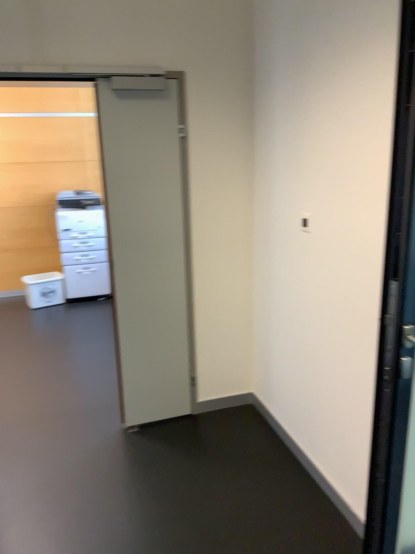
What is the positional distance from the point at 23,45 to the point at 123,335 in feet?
5.22

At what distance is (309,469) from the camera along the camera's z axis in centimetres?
236

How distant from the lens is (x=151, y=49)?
2.41 m

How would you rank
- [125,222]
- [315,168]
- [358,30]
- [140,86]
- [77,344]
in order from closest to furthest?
[358,30], [315,168], [140,86], [125,222], [77,344]

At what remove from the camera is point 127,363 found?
9.00ft

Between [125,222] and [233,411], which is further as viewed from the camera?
[233,411]

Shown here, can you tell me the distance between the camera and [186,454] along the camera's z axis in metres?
2.55

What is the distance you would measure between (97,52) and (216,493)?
227cm

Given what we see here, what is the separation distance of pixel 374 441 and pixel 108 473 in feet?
4.86

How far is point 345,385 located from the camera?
1954mm

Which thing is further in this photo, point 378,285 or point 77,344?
point 77,344

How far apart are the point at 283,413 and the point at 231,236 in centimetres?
107

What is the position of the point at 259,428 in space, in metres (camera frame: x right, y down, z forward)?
(0.32, 0.95, 2.78)

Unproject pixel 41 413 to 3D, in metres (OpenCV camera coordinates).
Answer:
(-1.08, 0.93, 3.00)

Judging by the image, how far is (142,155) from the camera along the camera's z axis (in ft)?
8.24

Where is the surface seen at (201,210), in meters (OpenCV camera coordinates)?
(-0.03, -0.36, 2.70)

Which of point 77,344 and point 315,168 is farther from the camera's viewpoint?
point 77,344

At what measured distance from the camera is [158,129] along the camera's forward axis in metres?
2.50

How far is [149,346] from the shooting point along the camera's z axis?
2779 mm

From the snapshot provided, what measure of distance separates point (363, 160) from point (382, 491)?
1.14 metres

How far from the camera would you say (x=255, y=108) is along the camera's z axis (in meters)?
2.58

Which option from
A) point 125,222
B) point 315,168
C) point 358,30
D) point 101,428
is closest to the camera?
point 358,30

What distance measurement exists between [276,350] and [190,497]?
0.89m
